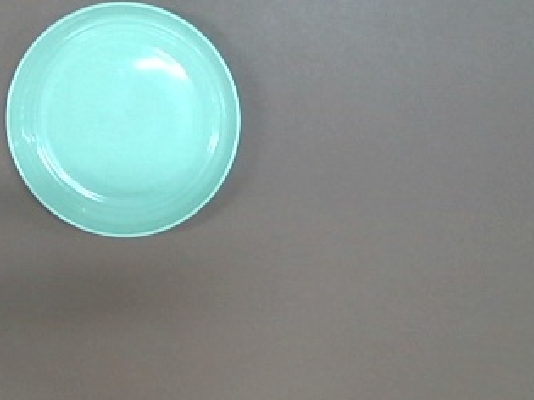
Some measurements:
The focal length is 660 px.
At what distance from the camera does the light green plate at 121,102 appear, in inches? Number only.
22.6
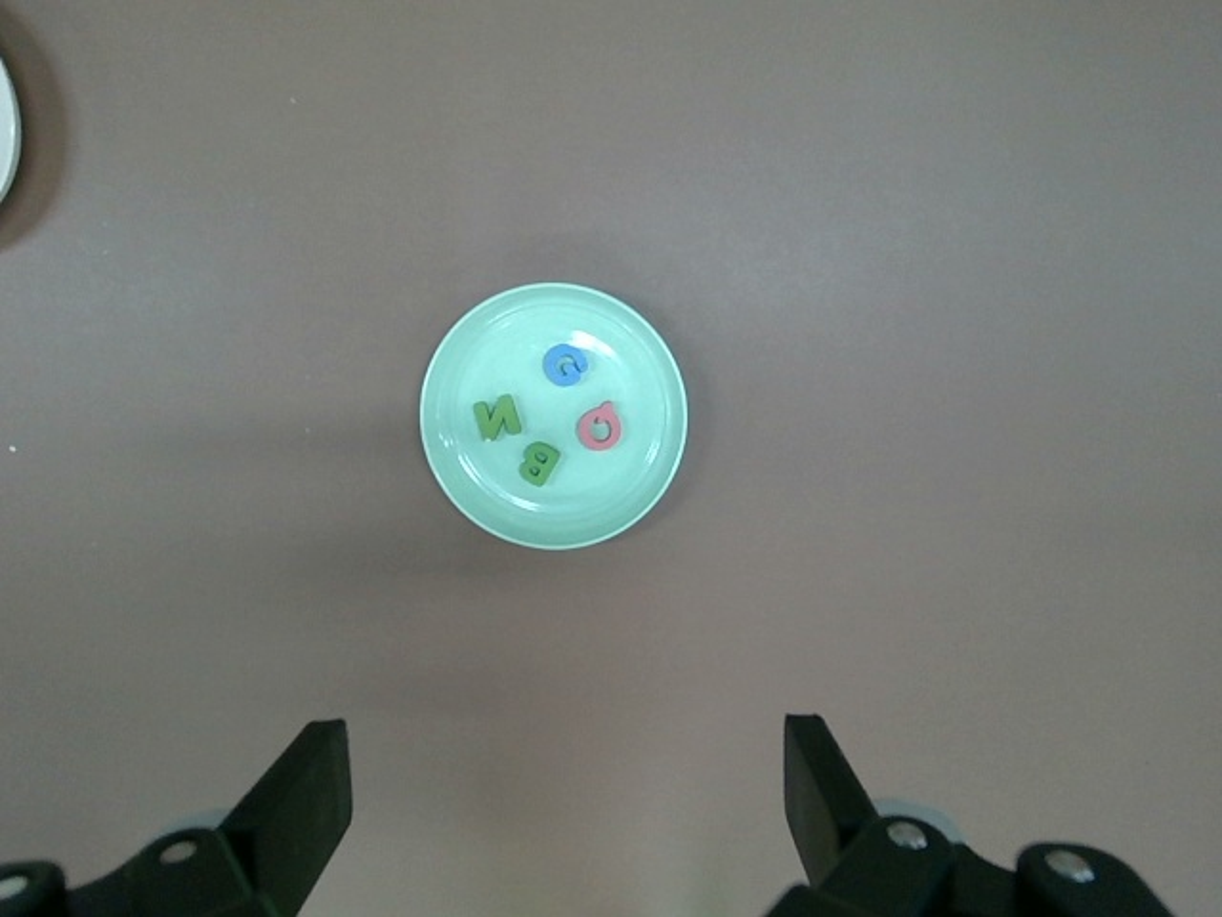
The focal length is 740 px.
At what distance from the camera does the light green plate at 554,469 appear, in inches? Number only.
22.6
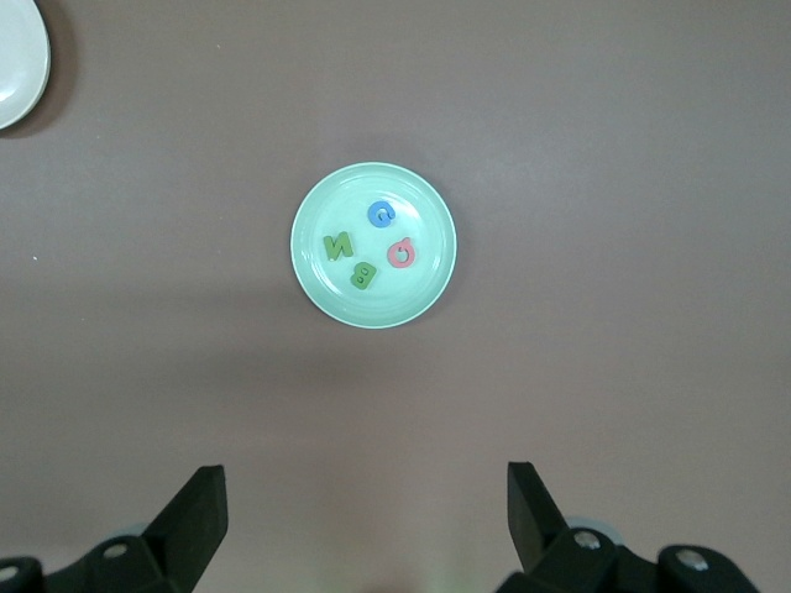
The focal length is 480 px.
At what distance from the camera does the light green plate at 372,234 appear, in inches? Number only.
23.3
